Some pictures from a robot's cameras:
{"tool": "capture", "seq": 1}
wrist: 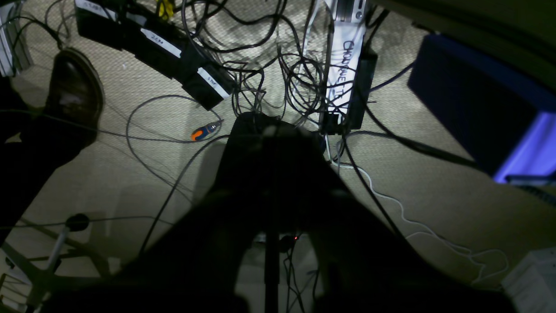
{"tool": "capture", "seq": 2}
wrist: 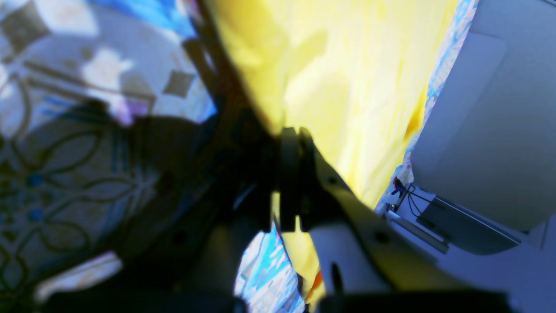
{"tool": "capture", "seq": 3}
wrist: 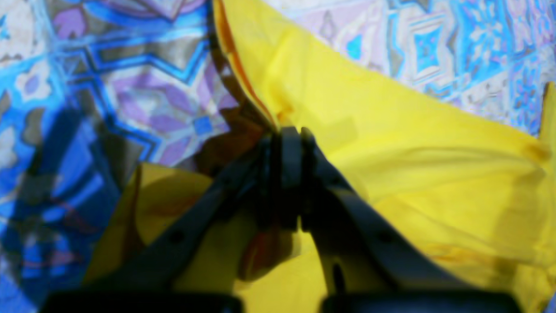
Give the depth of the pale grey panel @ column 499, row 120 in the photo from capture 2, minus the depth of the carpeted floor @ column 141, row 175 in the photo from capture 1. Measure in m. -0.219 m
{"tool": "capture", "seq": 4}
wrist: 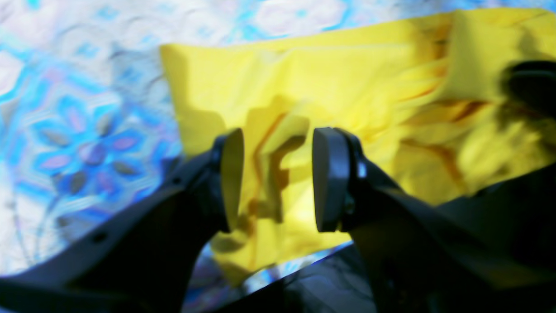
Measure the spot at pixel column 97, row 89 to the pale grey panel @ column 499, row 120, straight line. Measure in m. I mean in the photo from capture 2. 0.925 m
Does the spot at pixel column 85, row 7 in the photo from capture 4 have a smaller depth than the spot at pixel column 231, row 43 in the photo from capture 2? no
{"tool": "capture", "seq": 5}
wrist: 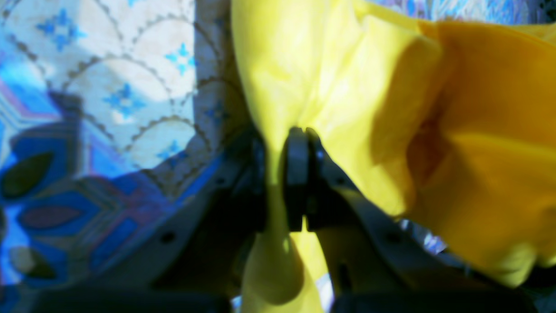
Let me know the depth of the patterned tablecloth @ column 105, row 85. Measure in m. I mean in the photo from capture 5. 0.087 m
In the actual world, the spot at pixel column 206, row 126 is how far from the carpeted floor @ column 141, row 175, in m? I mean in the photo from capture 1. 0.344 m
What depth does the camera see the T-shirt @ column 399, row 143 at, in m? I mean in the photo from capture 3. 0.167 m
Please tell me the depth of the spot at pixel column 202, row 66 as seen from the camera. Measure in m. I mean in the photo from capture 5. 0.106 m
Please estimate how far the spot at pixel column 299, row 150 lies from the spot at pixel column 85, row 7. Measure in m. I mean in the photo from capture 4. 0.168 m
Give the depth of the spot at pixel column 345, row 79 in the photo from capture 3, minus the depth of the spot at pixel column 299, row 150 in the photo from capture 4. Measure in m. -0.053 m
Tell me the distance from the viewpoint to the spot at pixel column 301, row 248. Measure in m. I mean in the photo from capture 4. 0.212 m
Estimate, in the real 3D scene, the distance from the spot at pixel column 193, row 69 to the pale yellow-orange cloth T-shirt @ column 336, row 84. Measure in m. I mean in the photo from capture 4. 0.104 m
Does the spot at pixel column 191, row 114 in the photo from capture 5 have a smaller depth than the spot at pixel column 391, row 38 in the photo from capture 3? yes
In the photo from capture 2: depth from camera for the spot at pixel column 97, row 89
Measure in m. 0.064 m
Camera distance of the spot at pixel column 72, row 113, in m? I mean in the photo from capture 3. 0.095 m
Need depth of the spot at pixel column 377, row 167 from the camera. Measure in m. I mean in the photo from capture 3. 0.156 m
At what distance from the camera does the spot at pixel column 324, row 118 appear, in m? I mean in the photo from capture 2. 0.165 m
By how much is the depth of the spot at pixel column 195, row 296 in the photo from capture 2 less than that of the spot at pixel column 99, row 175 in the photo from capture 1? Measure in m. 0.873 m
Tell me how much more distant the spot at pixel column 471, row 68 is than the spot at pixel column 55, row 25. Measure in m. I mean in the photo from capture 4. 0.075 m
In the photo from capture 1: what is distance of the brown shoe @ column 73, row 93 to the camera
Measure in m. 0.674 m
